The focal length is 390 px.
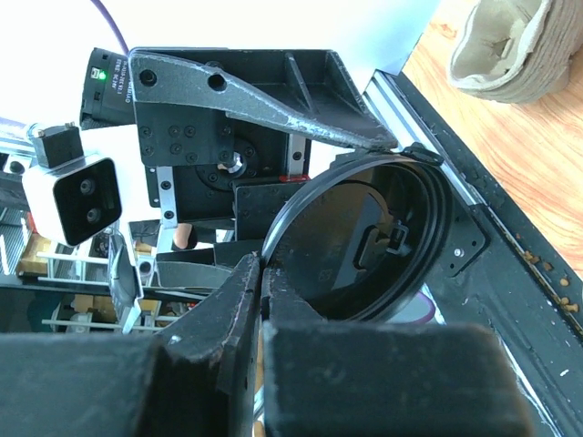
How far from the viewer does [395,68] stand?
711mm

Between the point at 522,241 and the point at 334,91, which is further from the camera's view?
the point at 522,241

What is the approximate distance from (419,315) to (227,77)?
0.433 metres

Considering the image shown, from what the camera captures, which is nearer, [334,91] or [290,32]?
[334,91]

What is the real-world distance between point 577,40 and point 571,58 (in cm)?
2.7

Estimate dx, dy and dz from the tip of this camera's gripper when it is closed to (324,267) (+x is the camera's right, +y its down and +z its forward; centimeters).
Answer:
(2.5, 0.4, 2.2)

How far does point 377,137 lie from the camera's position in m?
0.148

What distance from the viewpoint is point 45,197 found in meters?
0.192

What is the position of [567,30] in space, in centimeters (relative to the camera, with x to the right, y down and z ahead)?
(23.3, -15.8, 33.3)

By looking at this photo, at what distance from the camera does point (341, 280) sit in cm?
17.8

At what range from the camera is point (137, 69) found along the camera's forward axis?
0.174 m

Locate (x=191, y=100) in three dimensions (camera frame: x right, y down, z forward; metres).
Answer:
(-0.046, -0.054, 0.178)

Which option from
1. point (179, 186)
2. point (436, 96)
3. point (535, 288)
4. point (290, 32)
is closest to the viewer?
point (179, 186)

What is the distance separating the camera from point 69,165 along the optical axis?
0.201 metres

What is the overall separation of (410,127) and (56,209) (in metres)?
0.526

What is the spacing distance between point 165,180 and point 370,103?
0.574 m

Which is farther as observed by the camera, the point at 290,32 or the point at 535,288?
the point at 290,32

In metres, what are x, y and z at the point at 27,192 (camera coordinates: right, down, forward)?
(-0.137, -0.013, 0.197)

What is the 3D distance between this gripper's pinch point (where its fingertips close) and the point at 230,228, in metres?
0.115

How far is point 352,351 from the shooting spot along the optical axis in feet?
0.110

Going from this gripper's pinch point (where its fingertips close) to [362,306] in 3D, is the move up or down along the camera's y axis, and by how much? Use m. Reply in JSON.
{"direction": "down", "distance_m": 0.024}

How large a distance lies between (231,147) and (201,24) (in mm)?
481

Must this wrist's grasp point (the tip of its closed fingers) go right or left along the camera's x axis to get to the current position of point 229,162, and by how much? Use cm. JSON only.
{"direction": "left", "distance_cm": 2.4}

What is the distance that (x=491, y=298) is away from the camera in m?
0.423

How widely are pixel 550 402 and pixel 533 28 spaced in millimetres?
325

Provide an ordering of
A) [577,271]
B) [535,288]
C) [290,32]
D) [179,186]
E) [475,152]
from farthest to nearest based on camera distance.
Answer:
[290,32]
[475,152]
[535,288]
[577,271]
[179,186]

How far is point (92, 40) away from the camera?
575mm
